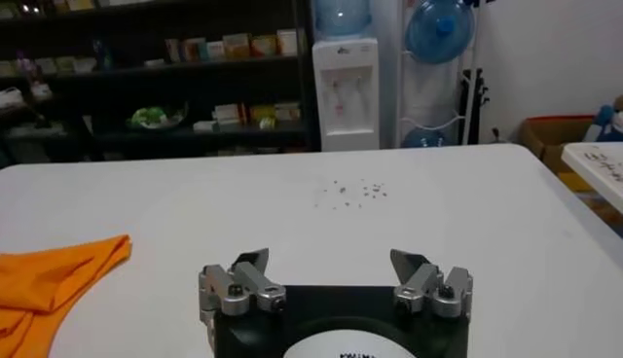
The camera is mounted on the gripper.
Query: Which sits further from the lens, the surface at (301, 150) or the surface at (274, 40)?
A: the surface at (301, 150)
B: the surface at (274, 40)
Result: A
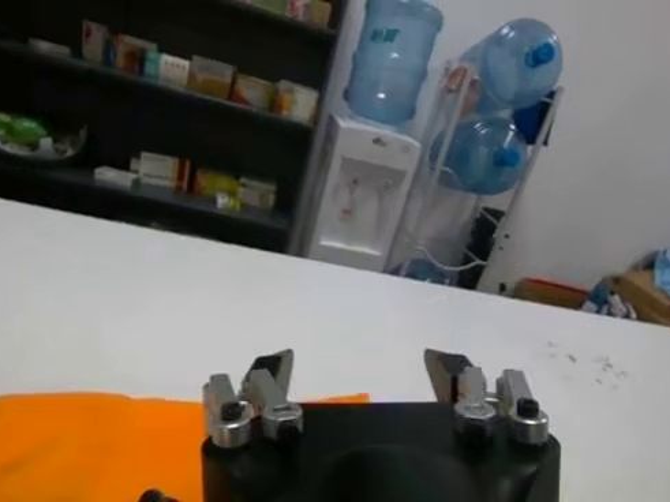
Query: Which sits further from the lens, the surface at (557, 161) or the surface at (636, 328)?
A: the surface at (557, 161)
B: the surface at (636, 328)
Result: A
